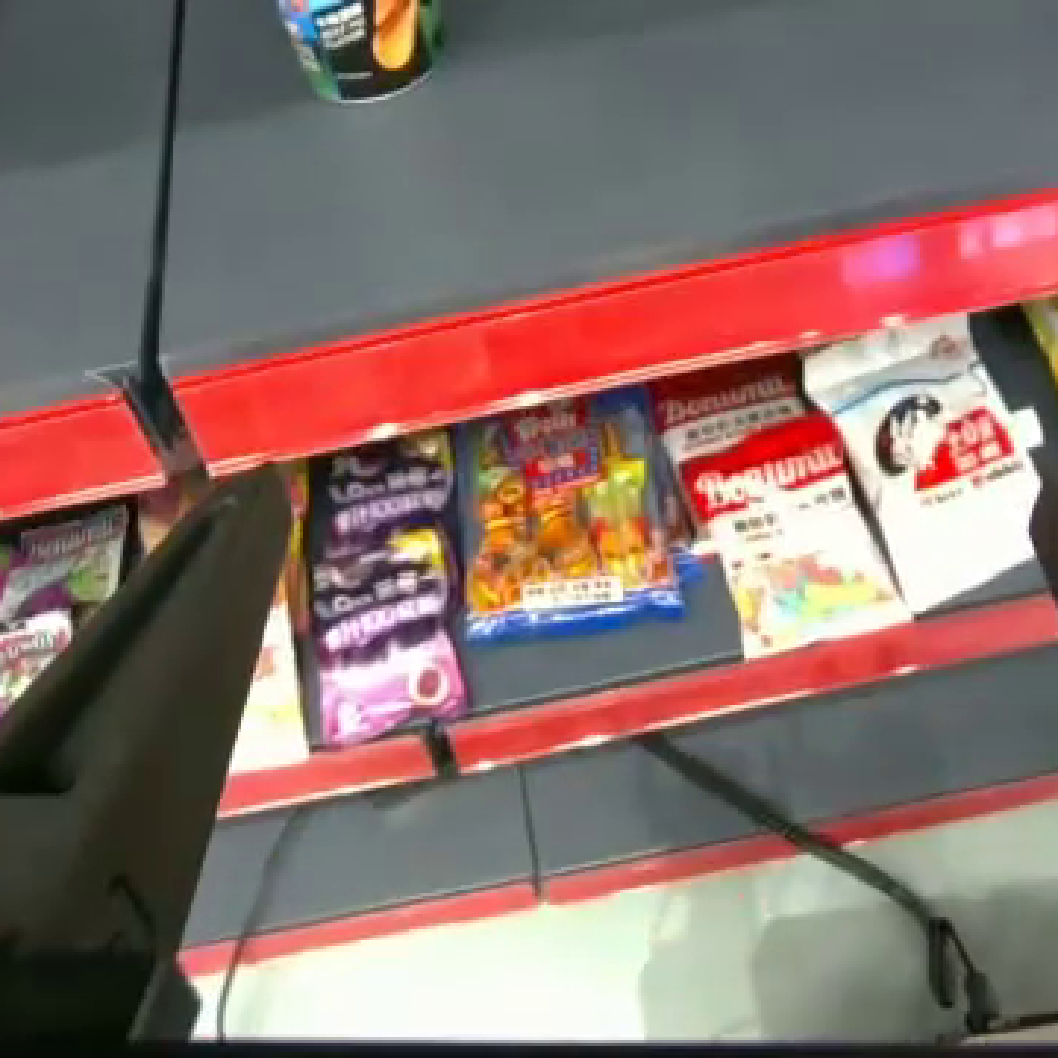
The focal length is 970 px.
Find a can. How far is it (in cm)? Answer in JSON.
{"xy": [377, 60], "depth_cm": 40.5}
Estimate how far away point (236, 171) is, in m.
0.41
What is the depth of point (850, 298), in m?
0.36
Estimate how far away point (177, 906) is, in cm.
9.4
